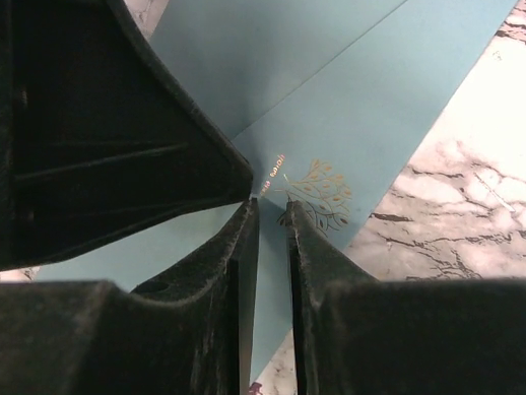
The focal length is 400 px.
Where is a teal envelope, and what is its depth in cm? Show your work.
Pixel: (322, 35)
Opposite edges: (168, 7), (402, 167)
Size in the image = √((402 − 168)² + (167 − 7)²) = 283 px
Actual size ≈ 11.0 cm
Depth = focal length × actual size / size in the image = 400 × 11.0 / 283 = 15.5 cm
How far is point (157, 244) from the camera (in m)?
0.168
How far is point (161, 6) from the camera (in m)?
0.160
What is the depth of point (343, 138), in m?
0.145
